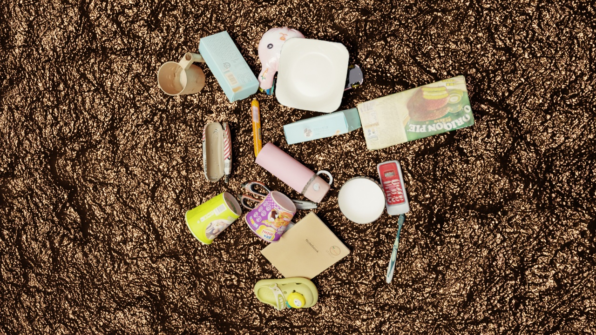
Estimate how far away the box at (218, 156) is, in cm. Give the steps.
Edge pixels: (215, 122), (217, 181)
Physical size: about 16.0 cm
Apparent size = sqrt((217 - 215)^2 + (181 - 122)^2) = 59 px
Focal length: about 430 px
Depth = focal length * physical size / apparent size = 430 * 16.0 / 59 = 116.6 cm
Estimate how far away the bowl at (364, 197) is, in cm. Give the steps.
Edge pixels: (337, 199), (385, 199)
Physical size: about 11.8 cm
Apparent size = 385 - 337 = 48 px
Depth = focal length * physical size / apparent size = 430 * 11.8 / 48 = 105.7 cm
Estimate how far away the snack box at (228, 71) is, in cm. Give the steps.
Edge pixels: (208, 36), (247, 97)
Physical size: about 18.2 cm
Apparent size = sqrt((247 - 208)^2 + (97 - 36)^2) = 72 px
Depth = focal length * physical size / apparent size = 430 * 18.2 / 72 = 108.7 cm
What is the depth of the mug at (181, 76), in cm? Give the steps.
Edge pixels: (157, 76), (205, 76)
Physical size: about 12.4 cm
Apparent size = 205 - 157 = 48 px
Depth = focal length * physical size / apparent size = 430 * 12.4 / 48 = 111.1 cm
